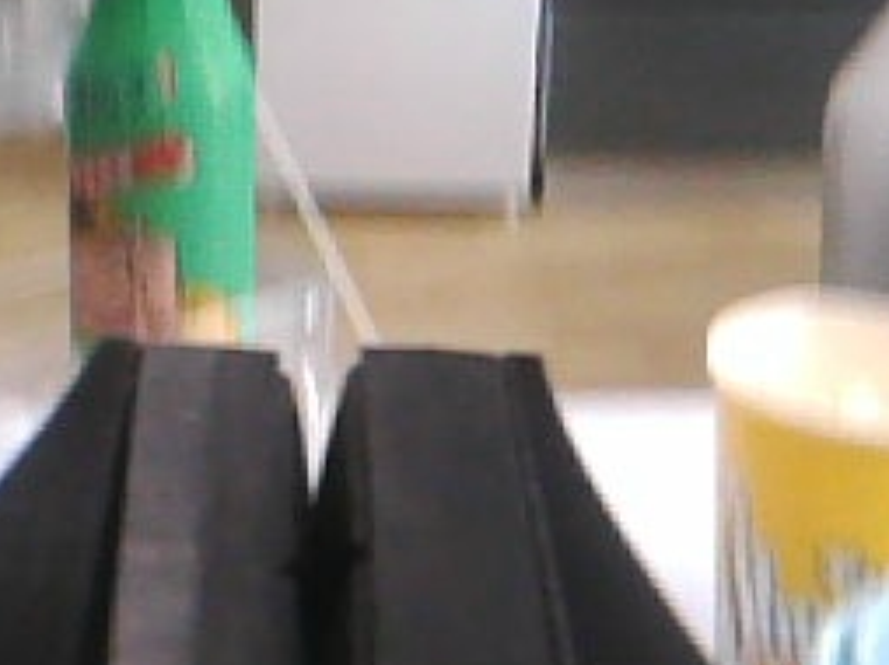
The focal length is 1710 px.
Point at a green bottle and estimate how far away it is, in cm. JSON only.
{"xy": [159, 113], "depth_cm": 56.3}
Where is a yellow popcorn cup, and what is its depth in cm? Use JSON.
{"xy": [866, 411], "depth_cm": 67.7}
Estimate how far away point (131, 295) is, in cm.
57.8
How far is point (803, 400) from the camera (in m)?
0.67
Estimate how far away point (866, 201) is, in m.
1.81
